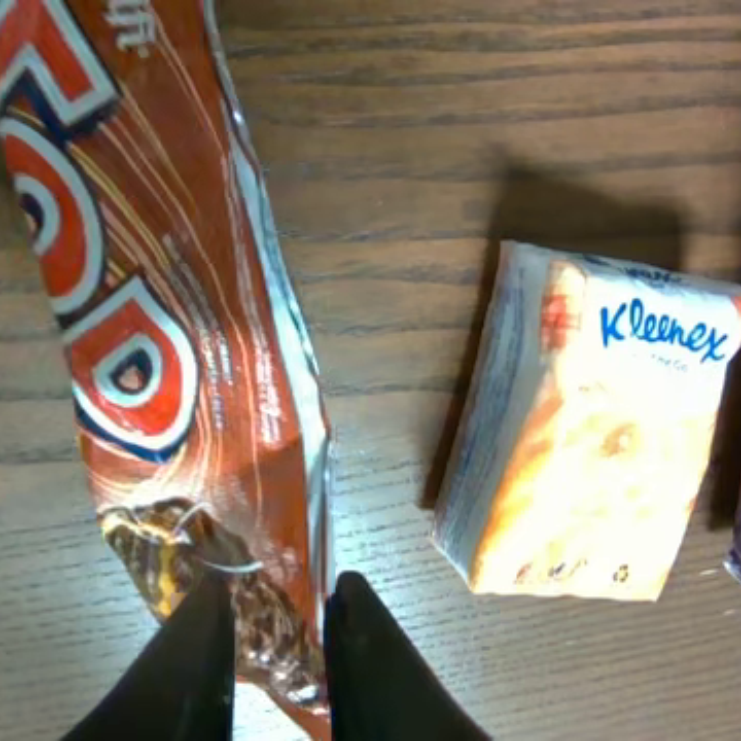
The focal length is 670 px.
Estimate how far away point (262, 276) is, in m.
0.125
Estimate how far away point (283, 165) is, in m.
0.138
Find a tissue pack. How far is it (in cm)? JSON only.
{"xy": [600, 420], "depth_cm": 12.8}
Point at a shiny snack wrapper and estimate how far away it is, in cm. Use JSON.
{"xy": [149, 309], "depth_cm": 11.3}
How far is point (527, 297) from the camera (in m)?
0.133
